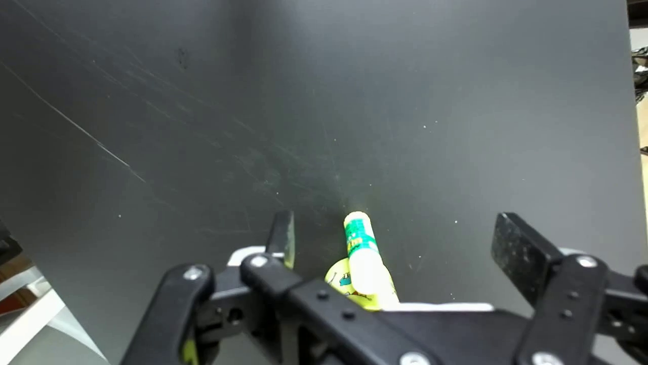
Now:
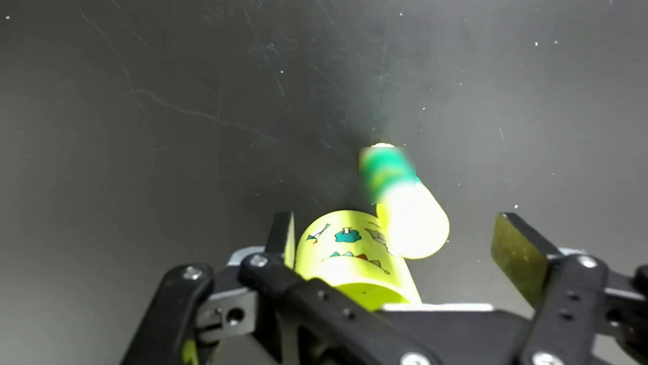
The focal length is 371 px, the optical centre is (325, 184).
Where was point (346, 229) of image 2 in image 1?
[345, 274]
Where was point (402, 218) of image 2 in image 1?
[359, 275]
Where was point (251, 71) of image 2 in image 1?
[259, 198]
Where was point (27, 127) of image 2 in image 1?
[144, 269]
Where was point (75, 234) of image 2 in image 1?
hidden
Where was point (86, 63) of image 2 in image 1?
[167, 224]
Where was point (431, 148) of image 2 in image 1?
[384, 205]
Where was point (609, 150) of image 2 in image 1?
[501, 170]
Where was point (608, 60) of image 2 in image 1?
[474, 121]
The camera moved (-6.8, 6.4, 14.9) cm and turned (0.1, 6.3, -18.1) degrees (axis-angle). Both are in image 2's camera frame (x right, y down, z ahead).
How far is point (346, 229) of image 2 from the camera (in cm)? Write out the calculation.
Match in image 1: (345, 274)
Lens distortion: small
With the camera's turn undone = (345, 274) rotated by (-0.1, -6.3, 18.1) degrees = (276, 270)
Shift in x = 276 - 346 = -70 px
Pixels from centre = 276 - 325 = -49 px
Depth = (focal length * move right - pixels from centre * move ahead) / shift = (371 * (-6.8) - (-49) * 14.9) / (-70) = (-2522.8 - (-730.1)) / (-70) = -1792.7 / (-70) = 25.6 cm
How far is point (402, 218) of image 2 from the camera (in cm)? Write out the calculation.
Match in image 1: (359, 275)
Lens distortion: small
With the camera's turn undone = (359, 275) rotated by (-0.1, -6.3, 18.1) degrees = (289, 275)
Shift in x = 289 - 402 = -113 px
Pixels from centre = 289 - 325 = -36 px
Depth = (focal length * move right - pixels from centre * move ahead) / shift = (371 * (-6.8) - (-36) * 14.9) / (-113) = (-2522.8 - (-536.4)) / (-113) = -1986.4 / (-113) = 17.6 cm
